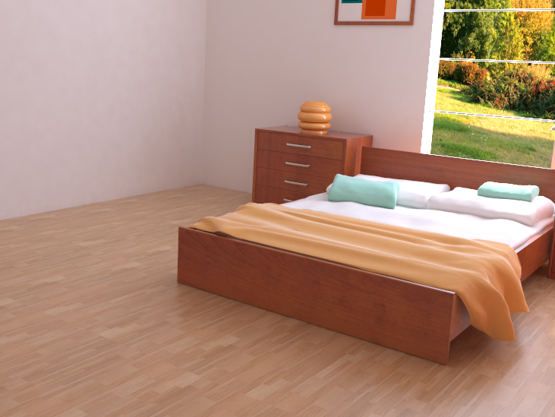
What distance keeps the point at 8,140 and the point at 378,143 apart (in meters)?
2.68

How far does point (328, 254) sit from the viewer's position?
3012 millimetres

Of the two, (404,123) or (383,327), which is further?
(404,123)

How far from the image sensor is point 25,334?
272 cm

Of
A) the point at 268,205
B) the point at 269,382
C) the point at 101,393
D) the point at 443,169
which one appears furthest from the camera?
the point at 443,169

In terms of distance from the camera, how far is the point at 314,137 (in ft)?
16.3

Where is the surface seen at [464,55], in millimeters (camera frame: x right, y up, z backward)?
(1826, 1504, -6667)

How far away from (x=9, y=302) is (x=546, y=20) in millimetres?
5386

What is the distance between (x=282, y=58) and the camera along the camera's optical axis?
5.52m

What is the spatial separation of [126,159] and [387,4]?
7.70 feet

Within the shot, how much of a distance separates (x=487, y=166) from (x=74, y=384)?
3.10 metres

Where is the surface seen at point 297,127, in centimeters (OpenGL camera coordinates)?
(16, 65, -547)

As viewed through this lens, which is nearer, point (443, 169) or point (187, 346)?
point (187, 346)

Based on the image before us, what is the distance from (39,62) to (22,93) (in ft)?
0.84

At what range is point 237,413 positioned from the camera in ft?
7.32

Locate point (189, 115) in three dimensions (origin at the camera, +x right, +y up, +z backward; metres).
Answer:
(-0.78, 0.83, -5.93)

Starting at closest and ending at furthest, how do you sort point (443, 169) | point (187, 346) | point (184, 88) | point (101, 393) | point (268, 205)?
point (101, 393) → point (187, 346) → point (268, 205) → point (443, 169) → point (184, 88)

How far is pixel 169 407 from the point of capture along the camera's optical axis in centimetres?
224

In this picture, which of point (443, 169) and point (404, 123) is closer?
point (443, 169)

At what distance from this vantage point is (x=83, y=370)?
245 centimetres

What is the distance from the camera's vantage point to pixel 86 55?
16.0 feet

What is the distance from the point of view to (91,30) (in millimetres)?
4875

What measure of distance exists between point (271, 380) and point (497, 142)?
4900mm
